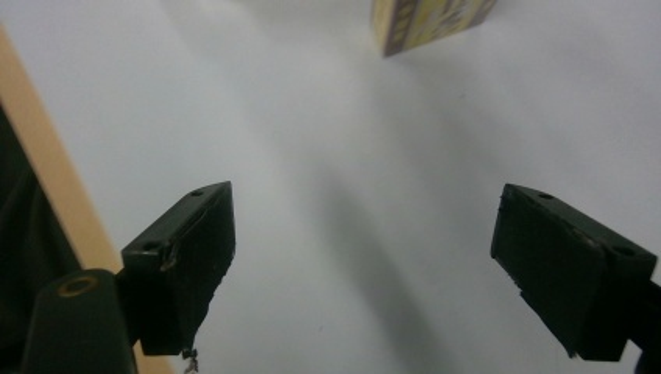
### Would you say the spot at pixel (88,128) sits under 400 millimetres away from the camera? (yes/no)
Yes

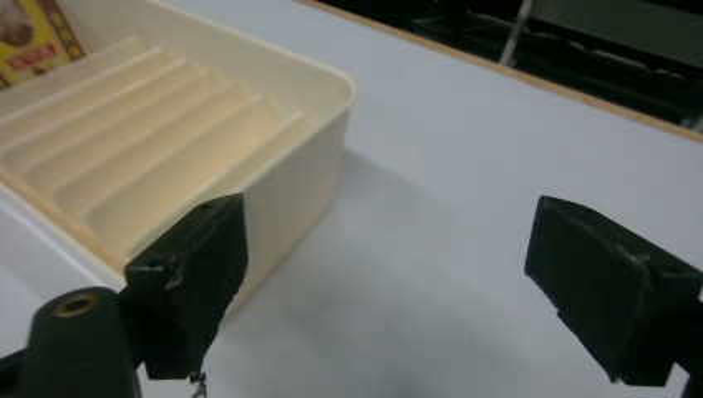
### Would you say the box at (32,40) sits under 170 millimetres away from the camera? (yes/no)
No

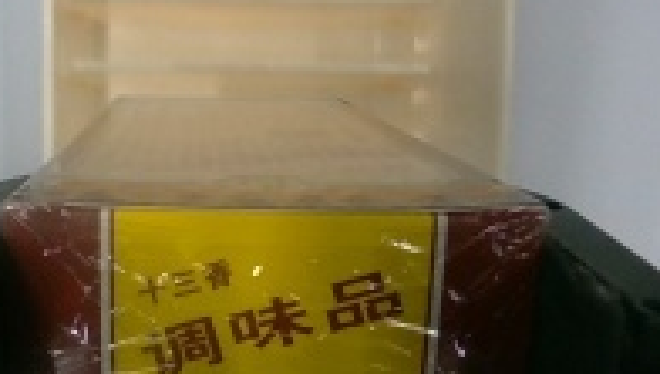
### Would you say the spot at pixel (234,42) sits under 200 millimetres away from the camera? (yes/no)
No

